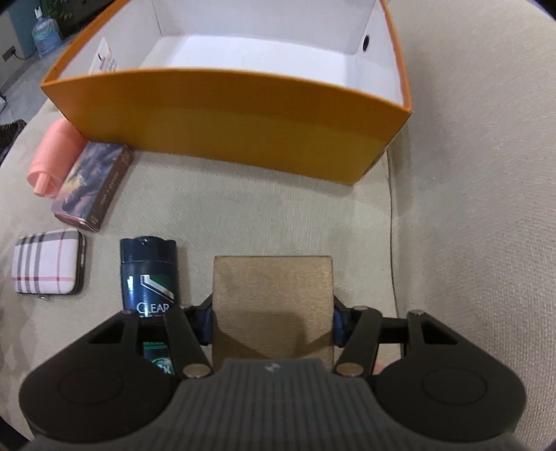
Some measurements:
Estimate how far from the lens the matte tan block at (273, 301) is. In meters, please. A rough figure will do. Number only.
0.11
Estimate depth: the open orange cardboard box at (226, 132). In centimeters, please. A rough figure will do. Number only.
19
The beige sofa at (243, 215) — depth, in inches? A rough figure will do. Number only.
9
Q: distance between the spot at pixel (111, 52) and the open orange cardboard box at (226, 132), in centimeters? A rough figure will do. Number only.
20
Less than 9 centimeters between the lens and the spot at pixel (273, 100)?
Nope
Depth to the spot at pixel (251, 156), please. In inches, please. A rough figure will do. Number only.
9
